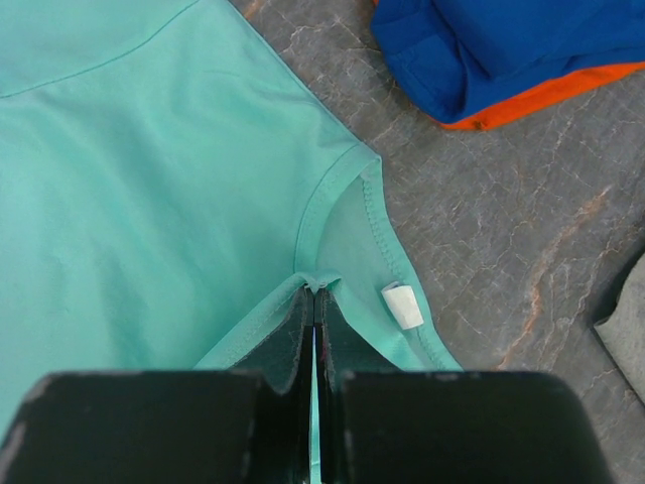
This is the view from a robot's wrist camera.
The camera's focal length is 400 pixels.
What's the camera depth reading for the spot at pixel (403, 355), in centimetres? Answer in JSON. Answer: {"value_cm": 23.6}
In this picture, how far from the camera is the spot at pixel (428, 108), in centimetres? Answer in JSON. Answer: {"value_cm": 23.2}
How far does the spot at pixel (192, 190) lie from the point of view of this shot, in centimetres? Answer in JSON. Answer: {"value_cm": 22.7}
Is the spot at pixel (357, 293) less than 40 cm out from the lens? Answer in JSON. Answer: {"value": true}
Say the depth of the spot at pixel (159, 245). Answer in centimetres. Answer in JSON. Answer: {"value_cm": 22.2}
